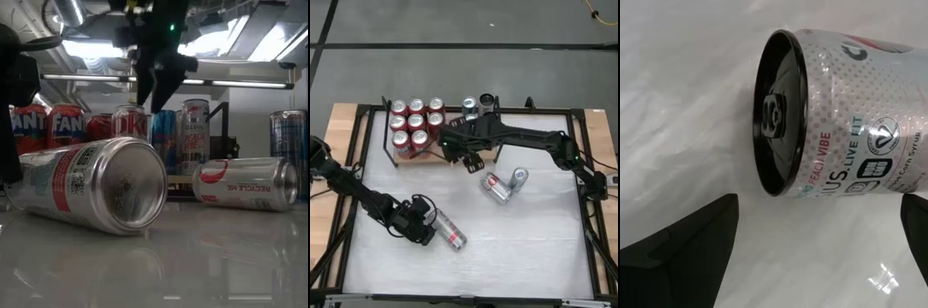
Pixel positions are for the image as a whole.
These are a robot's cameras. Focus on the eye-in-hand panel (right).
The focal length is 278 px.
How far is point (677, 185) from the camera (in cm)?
11.1
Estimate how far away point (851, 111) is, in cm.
8.0
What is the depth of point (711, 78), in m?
0.12
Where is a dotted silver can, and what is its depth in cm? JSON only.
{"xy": [903, 128], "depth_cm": 8.5}
